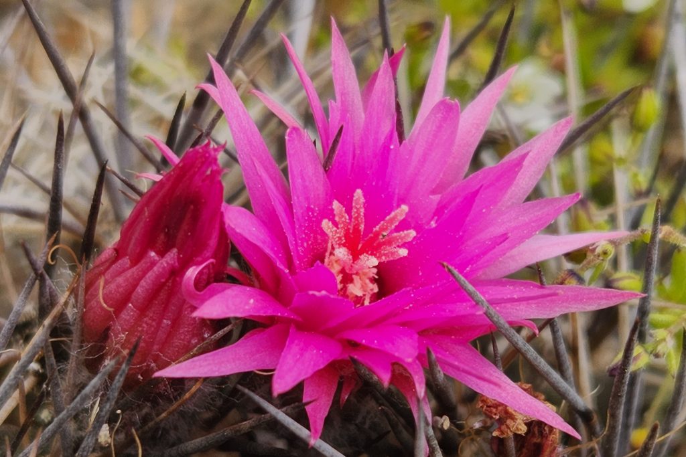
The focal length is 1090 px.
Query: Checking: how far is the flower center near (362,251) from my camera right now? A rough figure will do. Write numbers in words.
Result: ten centimetres
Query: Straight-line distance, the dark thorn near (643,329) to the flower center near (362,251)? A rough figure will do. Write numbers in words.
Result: three centimetres
